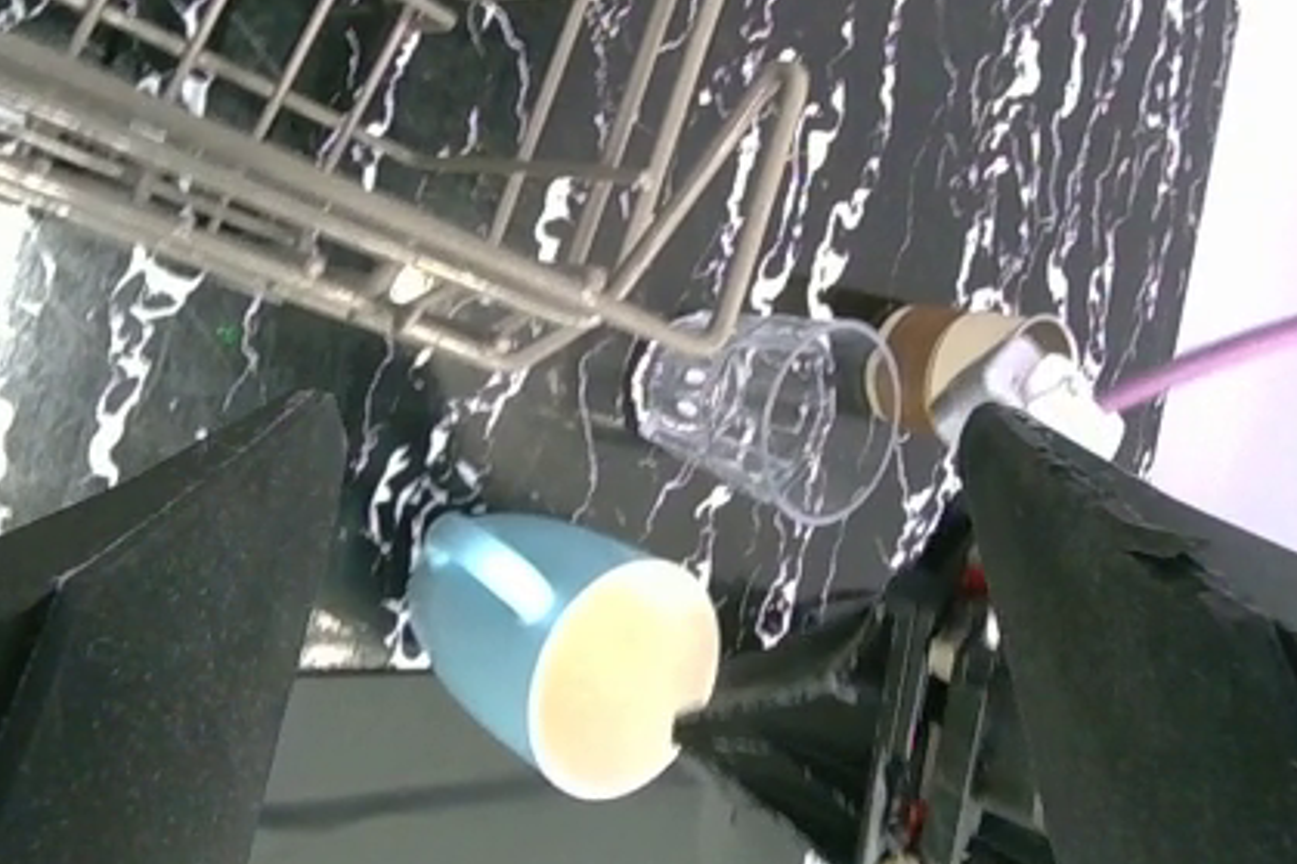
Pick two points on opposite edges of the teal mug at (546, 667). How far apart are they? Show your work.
True span ≈ 7.6 cm
Edges: (513, 752), (599, 536)
Span in pixels = √((599 - 513)² + (752 - 536)²) = 232 px
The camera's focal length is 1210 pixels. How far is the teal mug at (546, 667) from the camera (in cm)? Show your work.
Distance from the camera = focal length · true span / span in pixels = 1210 · 7.6 / 232 = 39.6 cm
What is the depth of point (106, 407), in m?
0.387
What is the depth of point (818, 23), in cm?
58.9
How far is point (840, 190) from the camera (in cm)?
61.3
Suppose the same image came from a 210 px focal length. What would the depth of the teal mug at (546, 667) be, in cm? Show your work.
Distance from the camera = focal length · true span / span in pixels = 210 · 7.6 / 232 = 6.9 cm
